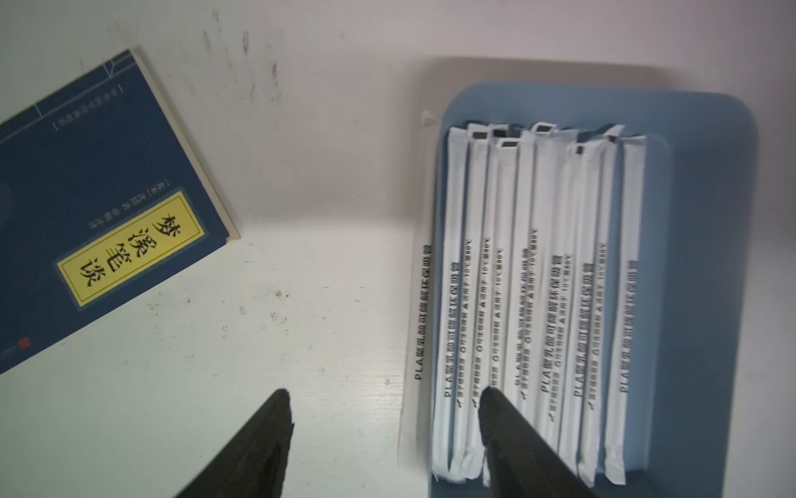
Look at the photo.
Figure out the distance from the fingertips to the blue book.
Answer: About 0.213 metres straight-line.
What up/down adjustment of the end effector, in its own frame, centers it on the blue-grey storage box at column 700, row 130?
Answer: The blue-grey storage box is 0.068 metres up.
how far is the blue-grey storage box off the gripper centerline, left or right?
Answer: Probably 0.211 metres to the right.
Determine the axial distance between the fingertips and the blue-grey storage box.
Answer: About 0.142 metres along the axis.
